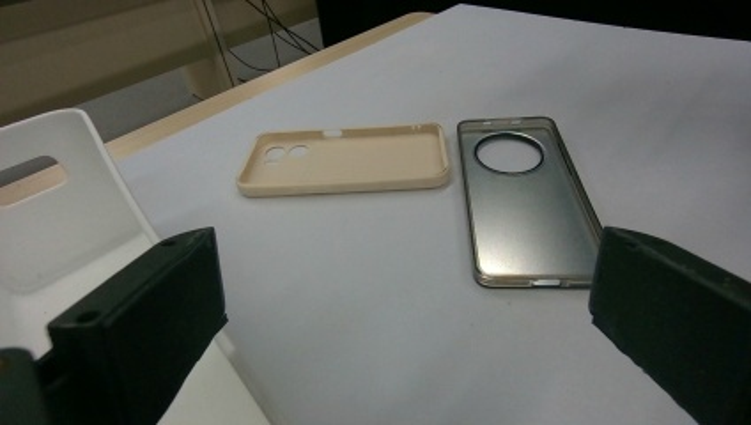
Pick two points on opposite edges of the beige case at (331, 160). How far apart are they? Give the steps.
Physical size ≈ 16.8 cm
Edge pixels: (246, 165), (445, 155)
Apparent size = √((445 − 246)² + (165 − 155)²) = 199 px
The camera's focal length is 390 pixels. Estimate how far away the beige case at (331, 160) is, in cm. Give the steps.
Depth = focal length × physical size / apparent size = 390 × 16.8 / 199 = 32.9 cm
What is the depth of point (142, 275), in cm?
6.7
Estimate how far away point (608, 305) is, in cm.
8.0
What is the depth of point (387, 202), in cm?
28.2
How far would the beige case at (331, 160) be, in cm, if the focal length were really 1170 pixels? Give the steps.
Depth = focal length × physical size / apparent size = 1170 × 16.8 / 199 = 98.8 cm
